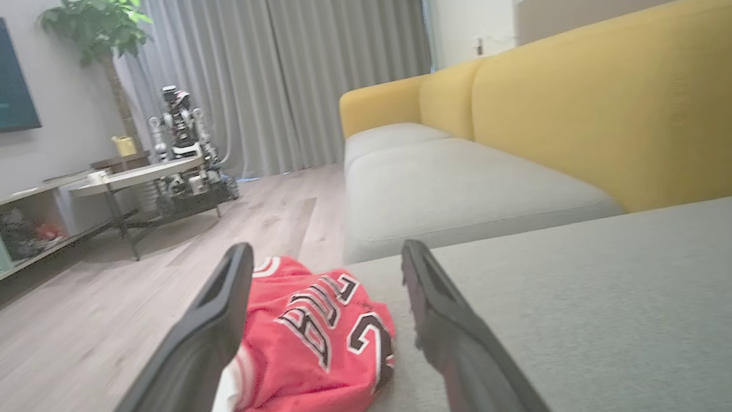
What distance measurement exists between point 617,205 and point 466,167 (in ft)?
1.191

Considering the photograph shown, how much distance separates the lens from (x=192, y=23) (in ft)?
10.263

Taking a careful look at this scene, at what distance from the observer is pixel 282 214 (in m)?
2.207

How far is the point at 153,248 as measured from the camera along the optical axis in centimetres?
202.3

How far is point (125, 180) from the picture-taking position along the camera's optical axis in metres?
1.832

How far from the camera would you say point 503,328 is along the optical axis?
377mm

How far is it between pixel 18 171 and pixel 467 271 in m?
2.626

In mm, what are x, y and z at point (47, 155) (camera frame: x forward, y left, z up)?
(2149, 2046, 322)

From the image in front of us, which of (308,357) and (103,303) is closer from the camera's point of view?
(308,357)

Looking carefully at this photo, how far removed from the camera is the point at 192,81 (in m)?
3.264

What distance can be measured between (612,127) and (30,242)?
2.516 metres

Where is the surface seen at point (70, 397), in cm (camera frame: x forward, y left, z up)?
(92.3, 79.5, -52.1)

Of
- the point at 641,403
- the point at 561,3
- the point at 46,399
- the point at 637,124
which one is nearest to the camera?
the point at 641,403

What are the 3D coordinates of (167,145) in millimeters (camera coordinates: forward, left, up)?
(2562, 1441, 440)

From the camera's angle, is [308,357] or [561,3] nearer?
[308,357]

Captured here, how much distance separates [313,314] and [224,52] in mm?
3482

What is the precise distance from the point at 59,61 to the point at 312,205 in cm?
212.1

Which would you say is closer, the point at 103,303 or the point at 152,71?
the point at 103,303

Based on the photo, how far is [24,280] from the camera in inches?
75.82

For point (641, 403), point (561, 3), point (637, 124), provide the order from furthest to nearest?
point (561, 3)
point (637, 124)
point (641, 403)

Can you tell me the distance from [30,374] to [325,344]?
4.320 ft

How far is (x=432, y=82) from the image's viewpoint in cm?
222.7

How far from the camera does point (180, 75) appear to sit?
127.54 inches
